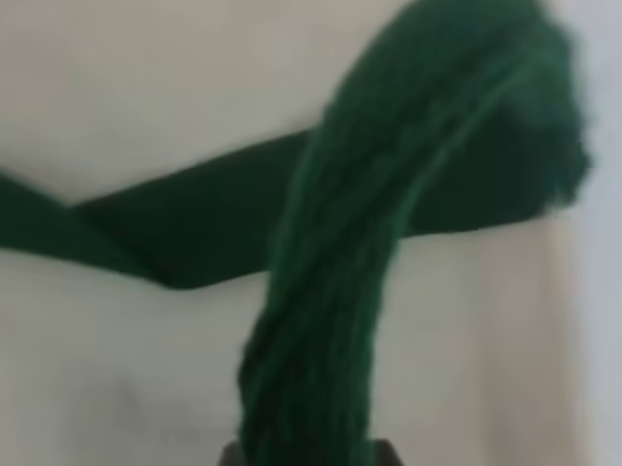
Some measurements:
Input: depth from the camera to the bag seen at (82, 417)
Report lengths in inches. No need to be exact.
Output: Around 13 inches.
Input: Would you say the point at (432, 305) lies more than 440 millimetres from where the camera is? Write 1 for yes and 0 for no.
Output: 0
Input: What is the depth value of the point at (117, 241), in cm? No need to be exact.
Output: Around 33 centimetres.
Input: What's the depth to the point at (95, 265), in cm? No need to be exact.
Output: Around 33 centimetres.
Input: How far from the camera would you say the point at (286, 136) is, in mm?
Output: Around 321 millimetres.
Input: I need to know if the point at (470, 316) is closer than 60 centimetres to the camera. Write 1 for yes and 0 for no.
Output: 1
